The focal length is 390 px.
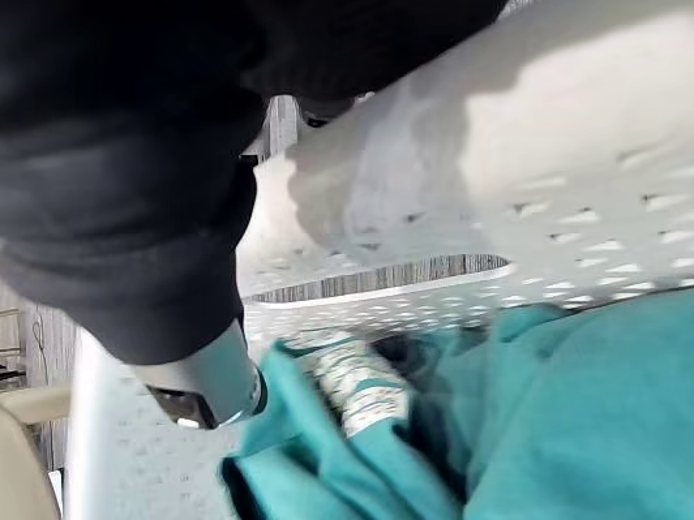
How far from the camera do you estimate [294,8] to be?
4.8cm

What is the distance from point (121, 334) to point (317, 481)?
116 mm

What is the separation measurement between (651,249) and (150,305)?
0.336 ft

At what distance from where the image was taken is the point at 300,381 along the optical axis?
0.567 ft

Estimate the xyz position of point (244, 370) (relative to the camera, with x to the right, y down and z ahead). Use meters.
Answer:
(-0.022, 0.023, 0.081)

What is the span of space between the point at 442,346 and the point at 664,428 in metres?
0.086

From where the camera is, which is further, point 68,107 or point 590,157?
point 590,157

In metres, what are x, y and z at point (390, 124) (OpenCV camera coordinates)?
(0.007, -0.024, 0.071)

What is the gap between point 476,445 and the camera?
15.5 cm

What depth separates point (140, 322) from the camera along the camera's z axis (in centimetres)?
6.1

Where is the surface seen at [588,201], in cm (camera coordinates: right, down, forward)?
(4.0, -1.0, 7.0)

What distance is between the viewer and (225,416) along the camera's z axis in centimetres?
8.2

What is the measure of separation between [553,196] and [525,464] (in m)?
0.097

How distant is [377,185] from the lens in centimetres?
7.5

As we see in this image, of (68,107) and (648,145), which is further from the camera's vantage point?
(648,145)

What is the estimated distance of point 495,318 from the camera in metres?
0.163

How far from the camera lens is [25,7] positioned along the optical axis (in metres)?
0.030

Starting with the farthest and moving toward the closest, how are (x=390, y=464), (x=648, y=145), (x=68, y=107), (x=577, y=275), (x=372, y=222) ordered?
(x=390, y=464) → (x=577, y=275) → (x=372, y=222) → (x=648, y=145) → (x=68, y=107)

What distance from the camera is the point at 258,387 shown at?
9.1 cm

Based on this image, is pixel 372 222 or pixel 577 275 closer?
pixel 372 222

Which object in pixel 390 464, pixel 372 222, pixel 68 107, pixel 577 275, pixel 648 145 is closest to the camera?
pixel 68 107

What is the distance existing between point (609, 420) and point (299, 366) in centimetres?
11.7

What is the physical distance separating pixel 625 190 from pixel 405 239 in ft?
0.120
